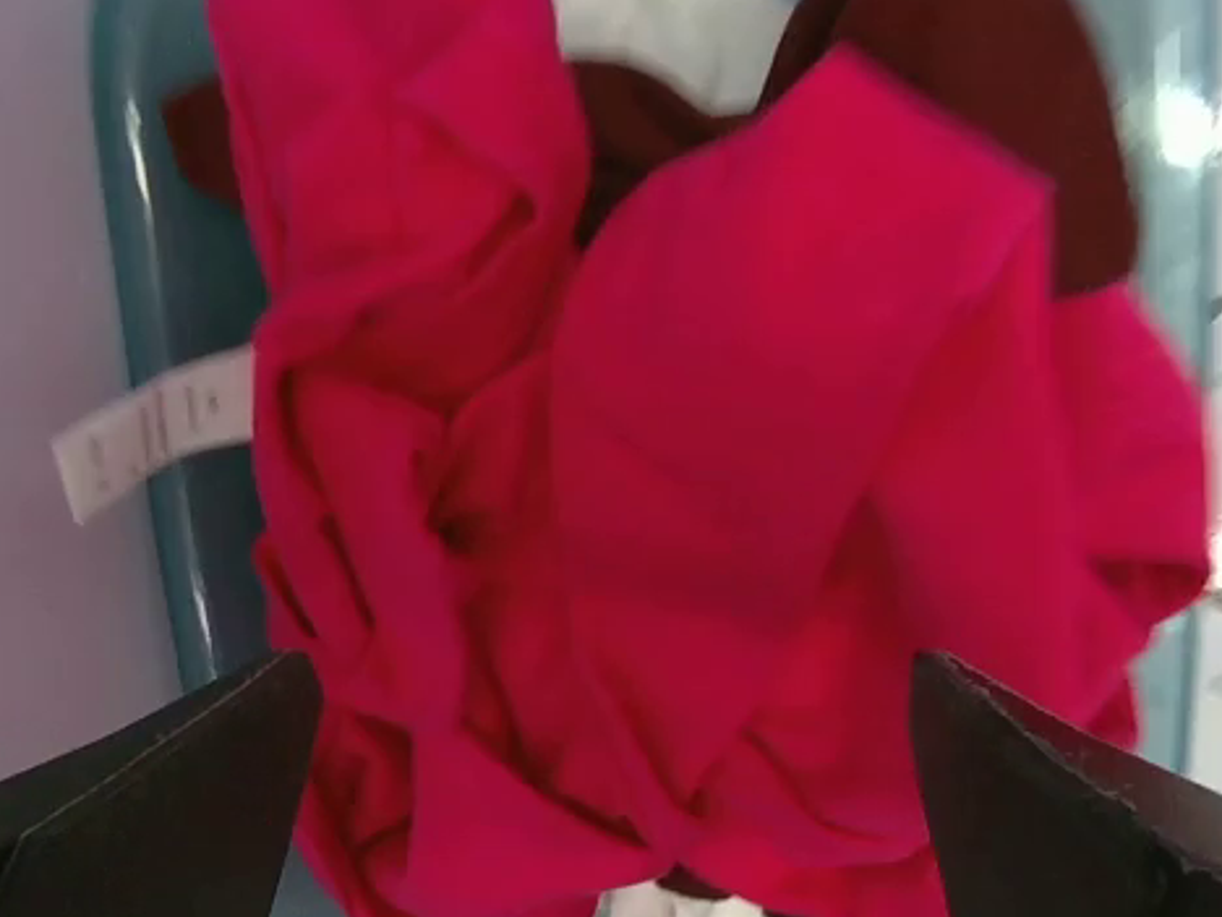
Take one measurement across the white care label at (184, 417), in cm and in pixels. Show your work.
Physical span ≈ 4.1 cm
Edge pixels: (63, 478), (252, 384)
Apparent span = √((252 - 63)² + (478 - 384)²) = 211 px
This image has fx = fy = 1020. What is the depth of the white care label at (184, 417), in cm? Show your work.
Distance = focal length · physical span / apparent span = 1020 · 4.1 / 211 = 19.8 cm
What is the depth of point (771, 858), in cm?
25.7
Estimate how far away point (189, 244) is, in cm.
25.2
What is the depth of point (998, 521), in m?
0.175
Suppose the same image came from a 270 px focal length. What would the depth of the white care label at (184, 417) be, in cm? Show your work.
Distance = focal length · physical span / apparent span = 270 · 4.1 / 211 = 5.2 cm
